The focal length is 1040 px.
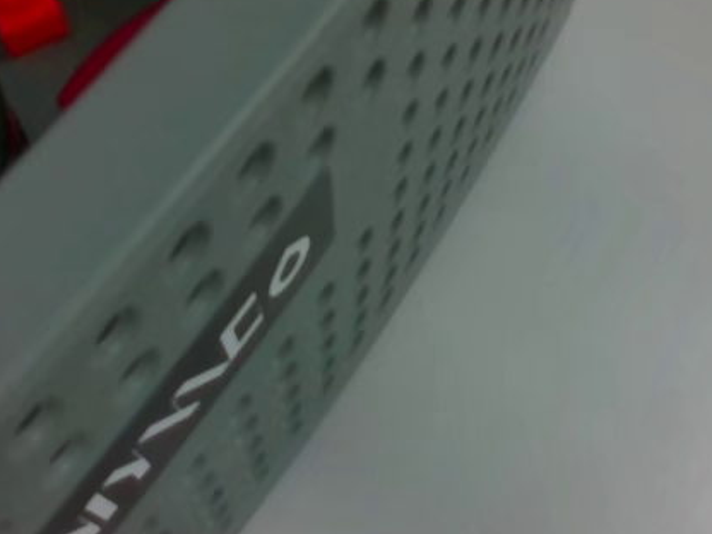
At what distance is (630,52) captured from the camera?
272 millimetres

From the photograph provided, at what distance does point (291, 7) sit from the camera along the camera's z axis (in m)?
0.081

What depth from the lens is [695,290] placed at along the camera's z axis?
243 millimetres

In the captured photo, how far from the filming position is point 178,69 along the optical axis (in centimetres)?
7.7

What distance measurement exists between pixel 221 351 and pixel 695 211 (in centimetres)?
16.3

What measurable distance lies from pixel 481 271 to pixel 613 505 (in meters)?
0.060

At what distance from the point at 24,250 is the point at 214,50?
0.021 m

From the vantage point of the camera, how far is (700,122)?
0.264 m

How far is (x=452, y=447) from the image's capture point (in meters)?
0.224

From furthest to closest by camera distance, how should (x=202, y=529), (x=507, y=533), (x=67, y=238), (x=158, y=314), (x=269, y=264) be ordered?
(x=507, y=533) → (x=202, y=529) → (x=269, y=264) → (x=158, y=314) → (x=67, y=238)

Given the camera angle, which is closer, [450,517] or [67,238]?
[67,238]

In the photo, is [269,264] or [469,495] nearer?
[269,264]

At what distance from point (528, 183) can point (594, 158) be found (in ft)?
0.060

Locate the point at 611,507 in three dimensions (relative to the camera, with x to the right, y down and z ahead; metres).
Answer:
(0.053, 0.051, 0.220)

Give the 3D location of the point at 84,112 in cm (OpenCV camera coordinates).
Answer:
(-1.9, -1.1, 7.5)

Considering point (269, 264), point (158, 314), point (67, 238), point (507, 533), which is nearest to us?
point (67, 238)

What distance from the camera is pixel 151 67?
7.7 centimetres

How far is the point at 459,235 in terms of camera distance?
0.247 m

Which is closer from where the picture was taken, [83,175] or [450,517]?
[83,175]

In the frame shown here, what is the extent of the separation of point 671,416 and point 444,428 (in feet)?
0.162

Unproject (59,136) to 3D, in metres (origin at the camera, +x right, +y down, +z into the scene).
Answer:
(-0.021, -0.009, 0.074)

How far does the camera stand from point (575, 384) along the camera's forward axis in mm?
232

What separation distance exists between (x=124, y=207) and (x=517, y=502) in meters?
0.164
